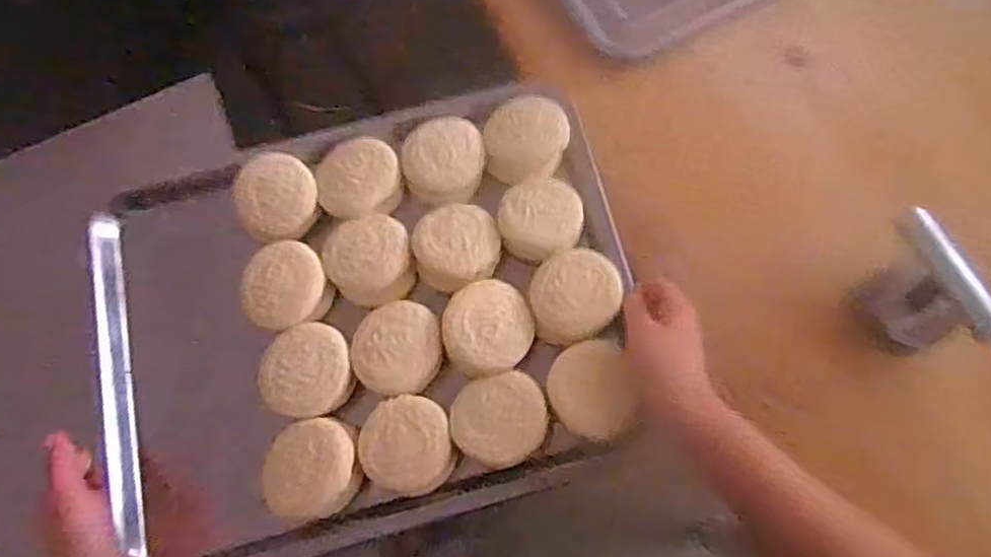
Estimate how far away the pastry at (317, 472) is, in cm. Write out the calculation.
Edges: (311, 419), (311, 523)
Actual size ≈ 7.8 cm
Size in pixels = 523 - 419 = 104 px
Focal length ≈ 660 px
Depth = focal length × actual size / size in pixels = 660 × 7.8 / 104 = 49.5 cm
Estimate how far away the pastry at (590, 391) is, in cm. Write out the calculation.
Edges: (595, 339), (594, 444)
Actual size ≈ 8.1 cm
Size in pixels = √((595 - 594)² + (444 - 339)²) = 105 px
Depth = focal length × actual size / size in pixels = 660 × 8.1 / 105 = 50.9 cm
